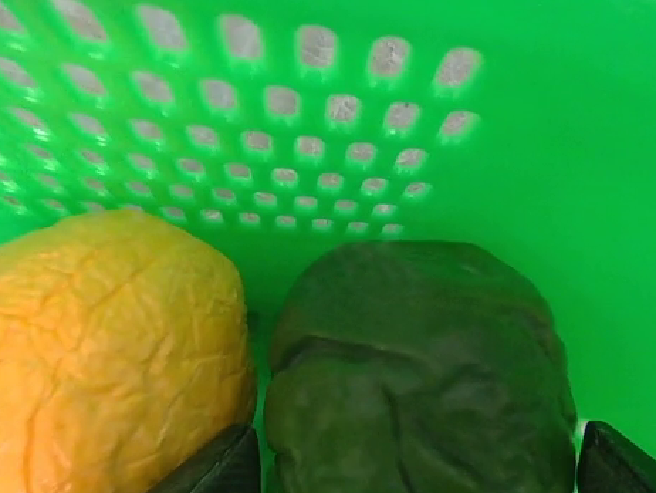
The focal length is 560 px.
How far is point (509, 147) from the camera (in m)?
0.070
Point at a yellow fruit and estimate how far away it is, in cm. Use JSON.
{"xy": [97, 331], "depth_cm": 7.4}
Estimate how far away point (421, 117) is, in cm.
6.7
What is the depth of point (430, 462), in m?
0.080
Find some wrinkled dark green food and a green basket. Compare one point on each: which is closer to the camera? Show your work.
Wrinkled dark green food: at (422, 409), depth ~ 8.1 cm
Green basket: at (605, 97), depth ~ 5.9 cm
Compare the depths: 5.9 < 8.1
Answer: green basket
